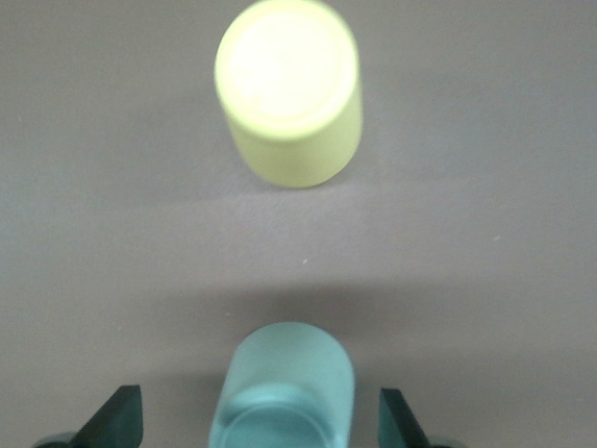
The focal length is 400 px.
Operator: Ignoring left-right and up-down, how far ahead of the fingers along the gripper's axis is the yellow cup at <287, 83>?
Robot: 0.6cm
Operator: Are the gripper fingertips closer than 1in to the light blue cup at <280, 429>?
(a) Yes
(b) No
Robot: (a)
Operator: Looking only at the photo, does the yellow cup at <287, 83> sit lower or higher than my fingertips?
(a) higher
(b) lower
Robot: (a)
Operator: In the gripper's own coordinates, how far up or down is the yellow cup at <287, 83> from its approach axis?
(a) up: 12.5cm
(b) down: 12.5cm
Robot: (a)
